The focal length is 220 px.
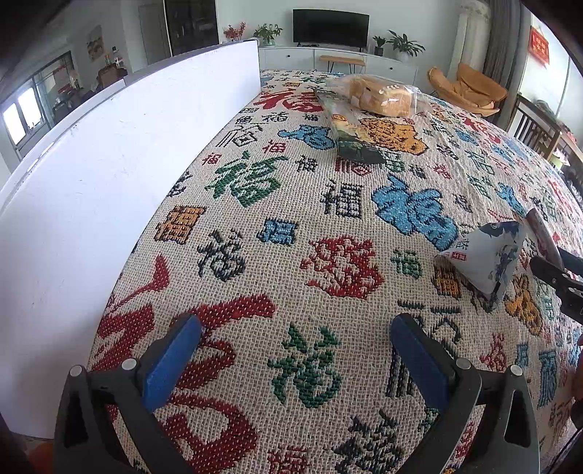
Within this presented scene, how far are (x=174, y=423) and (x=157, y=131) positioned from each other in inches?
7.50

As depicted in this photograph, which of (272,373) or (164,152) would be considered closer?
(272,373)

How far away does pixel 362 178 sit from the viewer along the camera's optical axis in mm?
173

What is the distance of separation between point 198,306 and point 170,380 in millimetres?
50

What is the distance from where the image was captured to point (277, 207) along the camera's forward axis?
0.504 ft

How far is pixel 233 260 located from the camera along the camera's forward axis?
0.131m

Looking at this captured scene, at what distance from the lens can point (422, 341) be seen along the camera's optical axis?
7.6 cm

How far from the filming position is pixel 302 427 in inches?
3.18

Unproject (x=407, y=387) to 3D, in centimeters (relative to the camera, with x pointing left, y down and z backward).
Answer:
(-5.7, 6.9, -8.9)

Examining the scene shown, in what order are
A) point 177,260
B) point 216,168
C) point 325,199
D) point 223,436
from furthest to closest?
point 216,168
point 325,199
point 177,260
point 223,436

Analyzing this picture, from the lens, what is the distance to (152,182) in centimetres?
14.2

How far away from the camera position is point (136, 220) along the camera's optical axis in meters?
0.133

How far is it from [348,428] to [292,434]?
0.026 metres

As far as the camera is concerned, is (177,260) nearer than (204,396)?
No

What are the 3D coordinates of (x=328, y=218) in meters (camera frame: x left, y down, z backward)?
(-0.022, -0.022, -0.148)

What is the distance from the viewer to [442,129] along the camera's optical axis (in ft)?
0.829

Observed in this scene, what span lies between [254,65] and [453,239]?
34.3 cm
